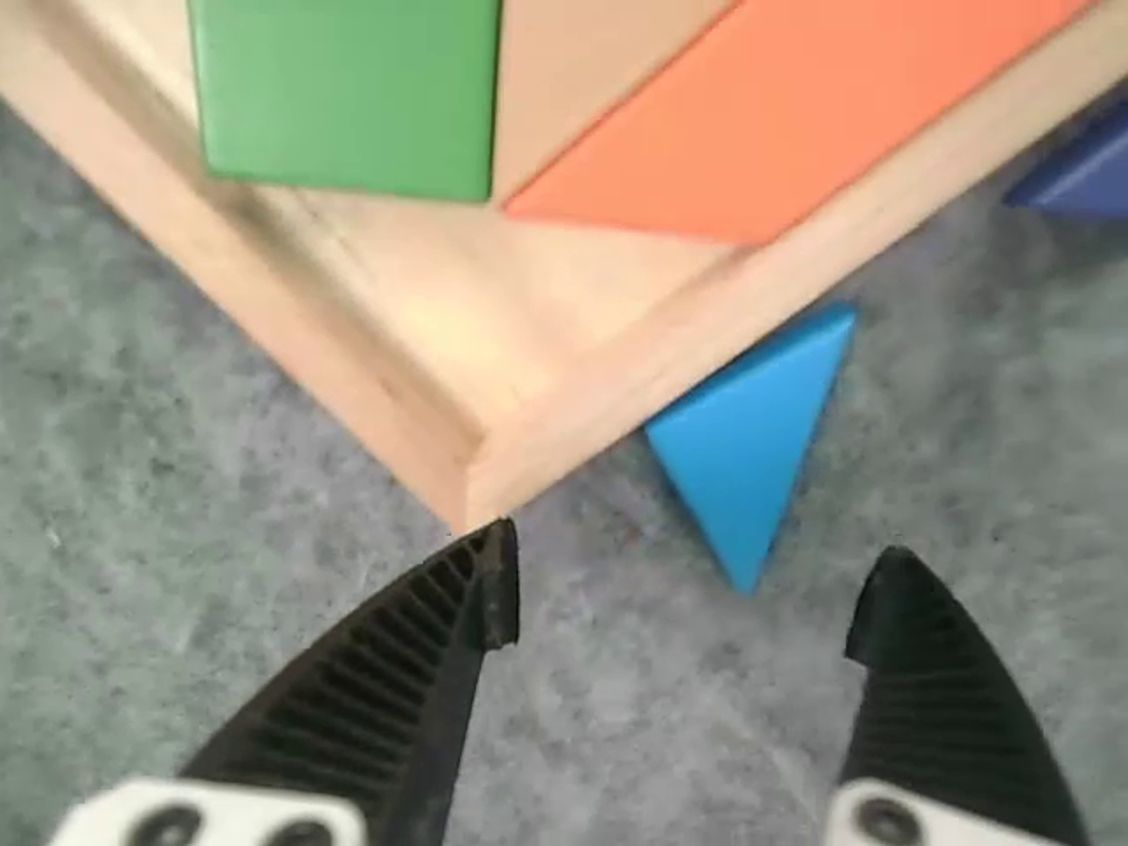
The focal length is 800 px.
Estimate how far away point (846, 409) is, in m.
0.133
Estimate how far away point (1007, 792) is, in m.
0.076
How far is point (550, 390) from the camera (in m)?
0.128
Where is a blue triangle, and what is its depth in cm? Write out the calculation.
Location: (749, 432)
Endpoints: (677, 402), (803, 452)
Apparent size = sqrt((803 - 677)^2 + (452 - 402)^2) = 136 px
Physical size: about 2.2 cm
Depth = focal length * physical size / apparent size = 800 * 2.2 / 136 = 12.9 cm
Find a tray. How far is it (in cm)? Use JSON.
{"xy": [584, 378], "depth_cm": 12.5}
